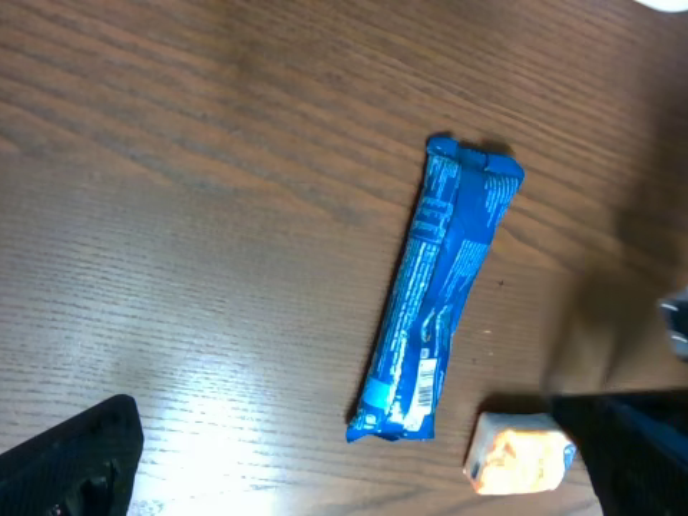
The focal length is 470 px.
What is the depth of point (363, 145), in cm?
27.4
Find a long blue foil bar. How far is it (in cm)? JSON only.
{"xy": [475, 178], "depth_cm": 26.9}
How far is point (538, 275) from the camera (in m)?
0.33
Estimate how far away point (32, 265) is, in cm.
24.1
